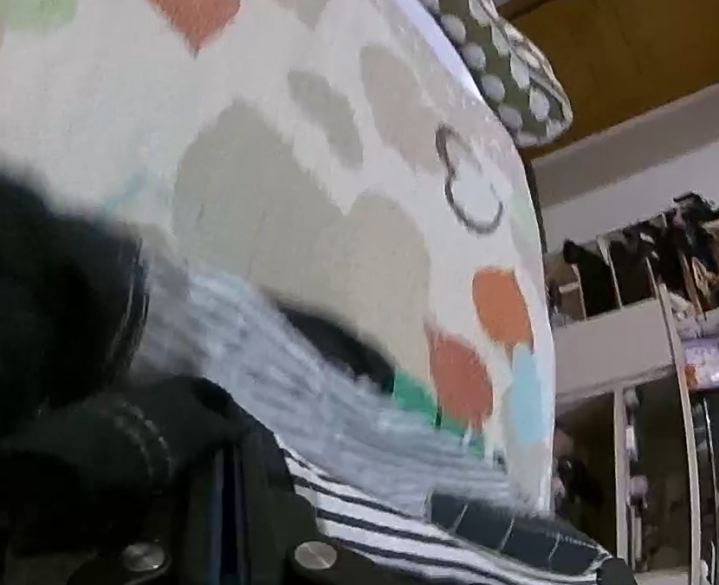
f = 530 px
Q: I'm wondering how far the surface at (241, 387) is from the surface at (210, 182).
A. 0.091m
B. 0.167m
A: A
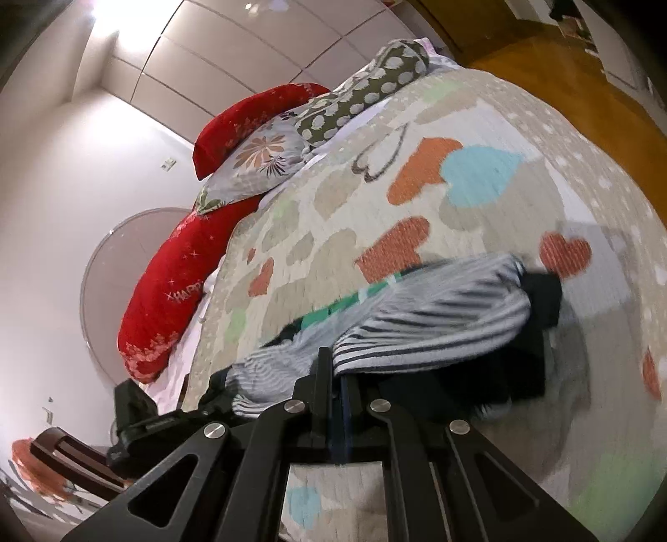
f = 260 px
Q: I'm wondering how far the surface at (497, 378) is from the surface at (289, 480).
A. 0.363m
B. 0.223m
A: B
